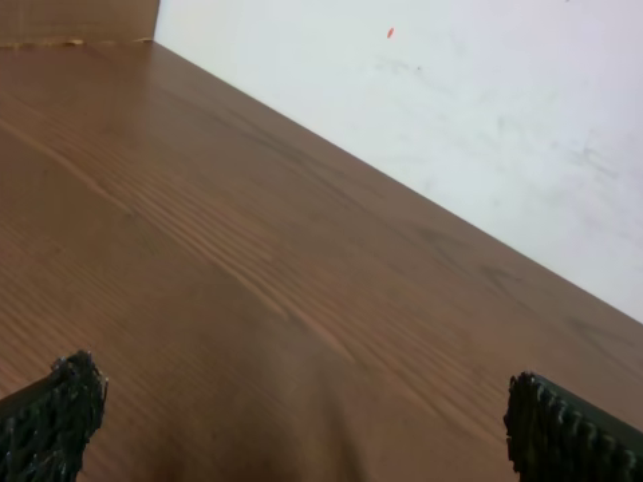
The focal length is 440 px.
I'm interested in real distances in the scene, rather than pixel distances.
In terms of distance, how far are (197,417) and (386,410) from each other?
131 millimetres

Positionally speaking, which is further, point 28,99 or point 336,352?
point 28,99

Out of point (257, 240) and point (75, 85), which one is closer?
point (257, 240)

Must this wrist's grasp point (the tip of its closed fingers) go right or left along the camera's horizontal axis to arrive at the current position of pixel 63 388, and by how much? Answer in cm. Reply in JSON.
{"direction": "left", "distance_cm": 4.7}

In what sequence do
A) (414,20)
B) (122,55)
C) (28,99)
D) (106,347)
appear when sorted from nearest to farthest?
(106,347) < (28,99) < (414,20) < (122,55)

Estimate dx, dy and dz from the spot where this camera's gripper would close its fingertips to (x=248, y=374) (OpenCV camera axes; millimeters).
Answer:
(-43, 53, 186)

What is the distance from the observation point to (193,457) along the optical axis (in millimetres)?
229

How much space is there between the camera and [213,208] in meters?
0.403

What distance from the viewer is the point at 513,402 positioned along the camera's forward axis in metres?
0.098

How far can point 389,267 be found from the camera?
44.4 centimetres

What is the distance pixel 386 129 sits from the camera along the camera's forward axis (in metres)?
0.597

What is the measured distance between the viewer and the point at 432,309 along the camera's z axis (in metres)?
0.416

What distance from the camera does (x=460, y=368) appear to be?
0.368m

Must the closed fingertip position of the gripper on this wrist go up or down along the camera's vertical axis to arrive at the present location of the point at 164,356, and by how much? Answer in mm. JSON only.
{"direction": "down", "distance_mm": 38}

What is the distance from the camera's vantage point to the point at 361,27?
55.6 cm

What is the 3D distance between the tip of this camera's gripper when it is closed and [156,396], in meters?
0.184

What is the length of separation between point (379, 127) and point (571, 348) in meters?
0.351

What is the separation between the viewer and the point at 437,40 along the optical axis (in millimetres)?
531

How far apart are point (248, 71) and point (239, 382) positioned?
50.0 centimetres

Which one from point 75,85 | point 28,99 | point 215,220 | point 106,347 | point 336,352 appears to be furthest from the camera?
point 75,85

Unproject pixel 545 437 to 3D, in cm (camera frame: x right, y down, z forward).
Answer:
(4.3, 3.8, 8.5)

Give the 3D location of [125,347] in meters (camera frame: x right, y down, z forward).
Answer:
(-0.120, 0.065, 0.261)

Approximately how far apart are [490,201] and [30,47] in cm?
60.5

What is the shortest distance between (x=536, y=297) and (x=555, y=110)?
0.722ft

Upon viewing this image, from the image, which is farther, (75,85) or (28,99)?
(75,85)

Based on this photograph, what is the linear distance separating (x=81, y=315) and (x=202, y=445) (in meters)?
0.112

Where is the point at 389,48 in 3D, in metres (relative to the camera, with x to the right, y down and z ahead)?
(0.085, -0.244, 0.554)
